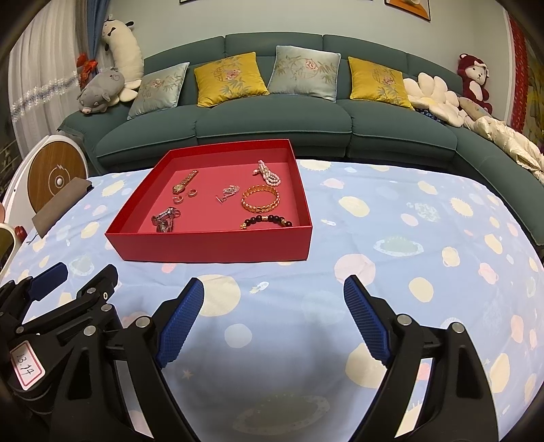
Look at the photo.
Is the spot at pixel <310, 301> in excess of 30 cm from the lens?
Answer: No.
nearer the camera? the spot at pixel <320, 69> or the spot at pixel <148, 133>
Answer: The spot at pixel <148, 133>.
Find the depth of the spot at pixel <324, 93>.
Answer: About 102.8 cm.
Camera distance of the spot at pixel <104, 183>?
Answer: About 39.5 cm.
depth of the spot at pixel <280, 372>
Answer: About 13.7 cm.
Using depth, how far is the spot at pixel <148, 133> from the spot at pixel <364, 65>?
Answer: About 136.5 cm.
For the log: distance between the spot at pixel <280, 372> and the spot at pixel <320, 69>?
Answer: About 134.5 cm.
